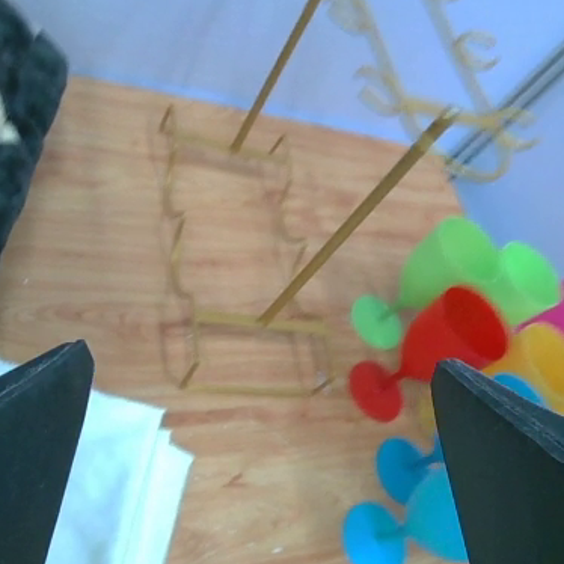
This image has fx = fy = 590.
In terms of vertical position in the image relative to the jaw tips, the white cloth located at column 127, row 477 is further down.
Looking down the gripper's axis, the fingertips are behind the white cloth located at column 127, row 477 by 10.7 centimetres.
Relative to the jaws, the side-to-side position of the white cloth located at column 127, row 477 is 11.1 centimetres to the left.
